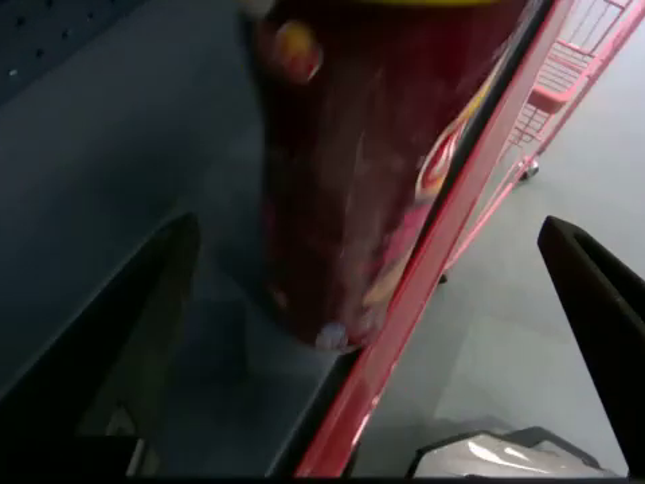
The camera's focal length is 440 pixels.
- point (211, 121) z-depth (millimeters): 317
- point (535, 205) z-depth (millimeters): 1396
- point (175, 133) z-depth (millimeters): 311
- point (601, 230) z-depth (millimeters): 1375
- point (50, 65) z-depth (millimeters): 338
